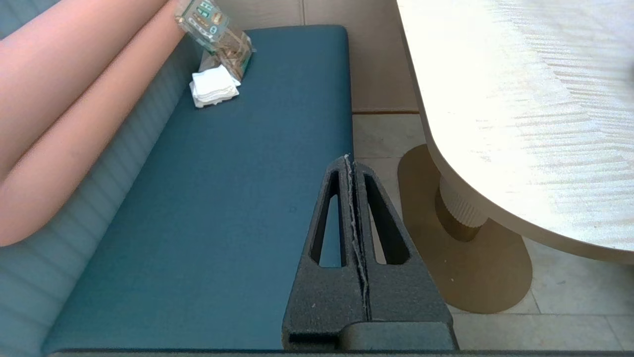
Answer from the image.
further back: pixel (x=500, y=297) or pixel (x=69, y=259): Pixel (x=500, y=297)
further back: pixel (x=397, y=142) or pixel (x=297, y=221): Pixel (x=397, y=142)
proximity winner pixel (x=40, y=57) vs pixel (x=316, y=125): Pixel (x=40, y=57)
pixel (x=48, y=105) z-depth: 21.4 inches
